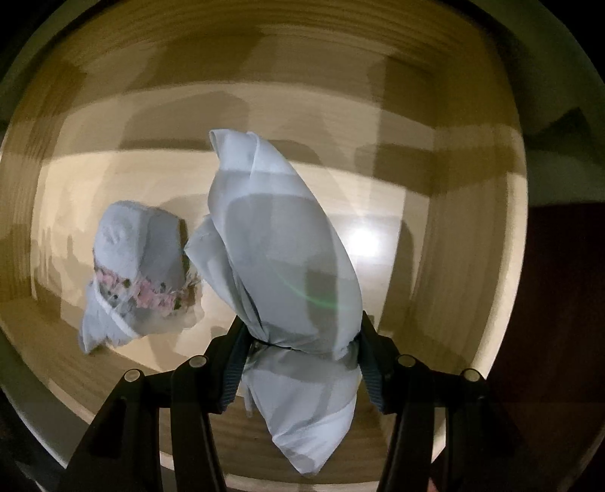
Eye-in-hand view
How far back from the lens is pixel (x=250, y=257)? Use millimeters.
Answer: 86 millimeters
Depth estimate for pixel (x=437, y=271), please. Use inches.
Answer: 5.0 inches
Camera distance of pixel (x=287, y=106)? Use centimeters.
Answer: 12.0 centimeters
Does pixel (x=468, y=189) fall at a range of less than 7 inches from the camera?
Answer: yep
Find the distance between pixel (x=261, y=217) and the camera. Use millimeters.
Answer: 84 millimeters
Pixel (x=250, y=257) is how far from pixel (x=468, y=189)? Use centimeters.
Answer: 12.3 centimeters
